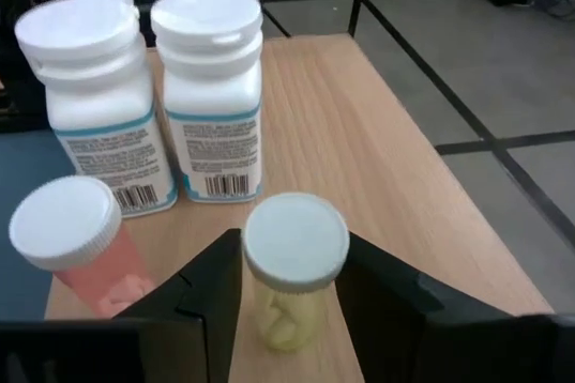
(1) left or right of the gripper, the orange bottle seen at (72, 239)?
Solution: Left.
